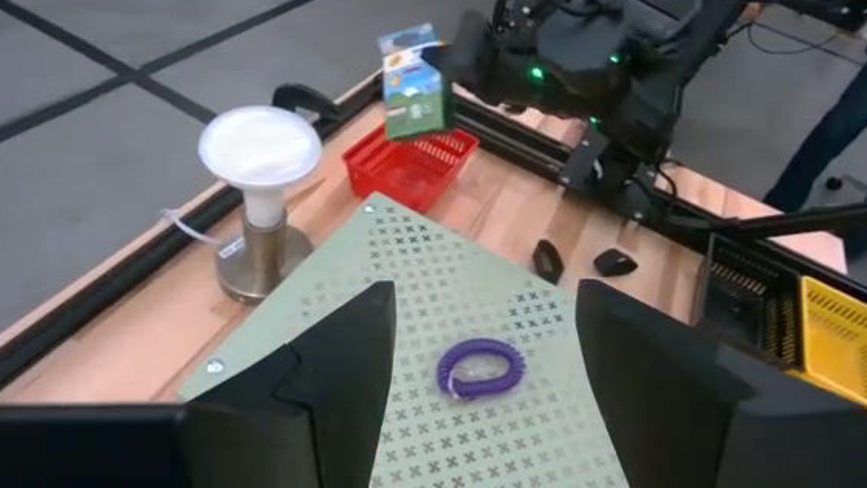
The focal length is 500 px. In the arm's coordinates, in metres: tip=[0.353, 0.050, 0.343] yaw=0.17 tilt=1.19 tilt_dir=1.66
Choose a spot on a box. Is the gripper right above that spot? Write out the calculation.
Box: at (417, 87)
Going straight down, the gripper lands: below the image
Offset right in the image ≈ -0.011 m
Offset up in the image ≈ 0.346 m
Image right, in the arm's axes = (cos(yaw), sin(yaw)) = (cos(0.17), sin(0.17)) = (0.986, 0.169)
Image up, in the arm's axes = (-sin(yaw), cos(yaw)) = (-0.169, 0.986)
Move = offset right × image right + offset up × image up = -0.011 × (0.986, 0.169) + 0.346 × (-0.169, 0.986) = (-0.069, 0.339) m
Target = tip + move = (0.353, 0.050) + (-0.069, 0.339) = (0.284, 0.389) m
Length of the move = √((-0.069)² + 0.339²) = 0.346 m
Lined up (within 0.02 m)? 0.346 ≥ 0.02, so no
